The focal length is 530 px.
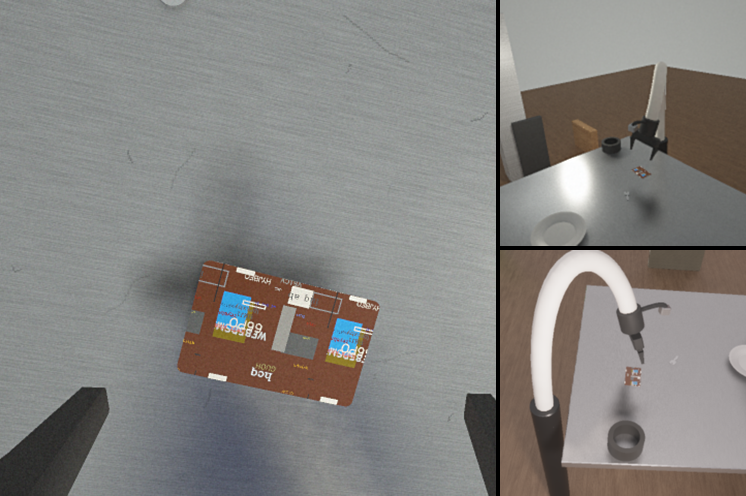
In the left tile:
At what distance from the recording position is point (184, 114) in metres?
0.237

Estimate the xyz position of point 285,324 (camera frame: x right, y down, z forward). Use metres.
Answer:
(0.018, 0.036, 0.250)

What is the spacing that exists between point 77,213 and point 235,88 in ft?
0.288

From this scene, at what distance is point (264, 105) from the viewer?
237 millimetres

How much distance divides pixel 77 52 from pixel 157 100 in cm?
3.7

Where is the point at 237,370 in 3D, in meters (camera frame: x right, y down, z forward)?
(-0.004, 0.058, 0.252)

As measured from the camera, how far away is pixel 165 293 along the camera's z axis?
0.811ft

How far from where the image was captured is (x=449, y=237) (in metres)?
0.247

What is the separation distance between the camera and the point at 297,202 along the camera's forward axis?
24.3cm

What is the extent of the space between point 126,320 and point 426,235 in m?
0.145

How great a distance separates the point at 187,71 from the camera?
23.5cm

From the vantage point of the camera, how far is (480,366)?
25.6 cm

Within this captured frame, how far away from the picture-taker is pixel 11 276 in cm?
24.4

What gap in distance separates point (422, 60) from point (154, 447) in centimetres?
21.9

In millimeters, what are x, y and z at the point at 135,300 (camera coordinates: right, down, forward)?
(-50, 24, 247)

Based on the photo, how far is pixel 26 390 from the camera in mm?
251
